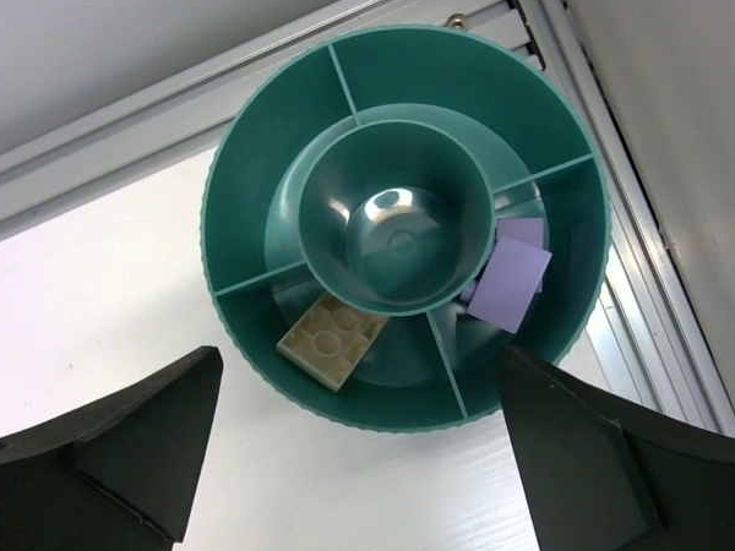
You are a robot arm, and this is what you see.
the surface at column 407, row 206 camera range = 220 millimeters.
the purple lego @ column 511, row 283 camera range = 184 millimeters.
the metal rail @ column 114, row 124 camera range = 309 millimeters.
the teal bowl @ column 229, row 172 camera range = 190 millimeters.
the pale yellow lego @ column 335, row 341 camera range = 206 millimeters.
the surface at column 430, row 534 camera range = 259 millimeters.
